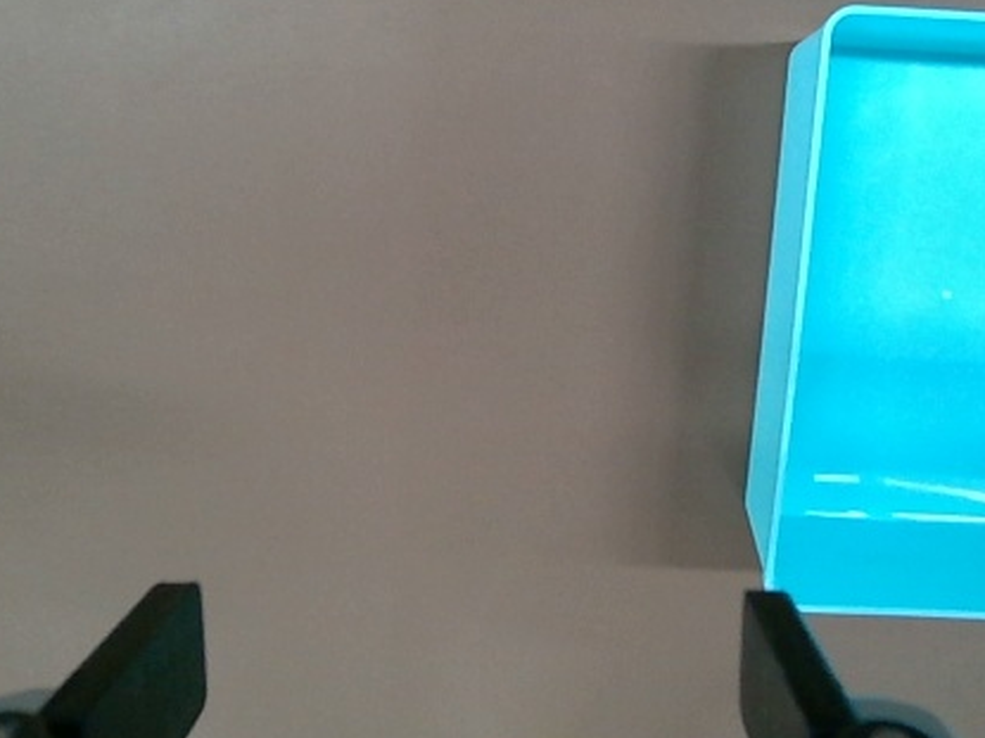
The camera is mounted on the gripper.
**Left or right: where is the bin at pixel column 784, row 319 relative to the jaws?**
Right.

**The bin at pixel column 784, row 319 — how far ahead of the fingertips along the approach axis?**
338 mm.

